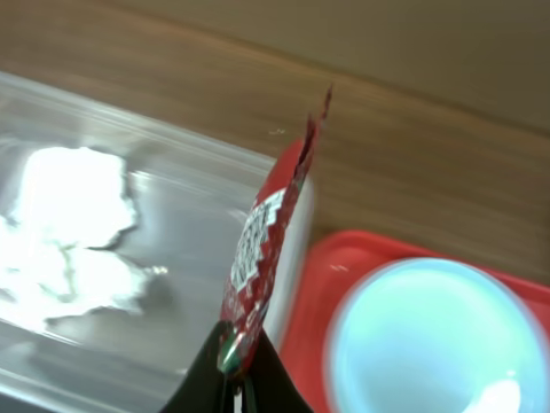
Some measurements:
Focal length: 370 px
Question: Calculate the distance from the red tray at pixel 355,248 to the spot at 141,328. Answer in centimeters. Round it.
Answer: 20 cm

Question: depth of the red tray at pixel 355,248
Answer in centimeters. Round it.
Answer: 34 cm

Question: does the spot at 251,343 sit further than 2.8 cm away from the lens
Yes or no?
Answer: Yes

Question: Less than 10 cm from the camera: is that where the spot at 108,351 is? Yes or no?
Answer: No

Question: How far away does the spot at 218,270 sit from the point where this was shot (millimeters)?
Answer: 323 mm

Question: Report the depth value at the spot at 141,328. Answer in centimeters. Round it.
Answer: 31 cm

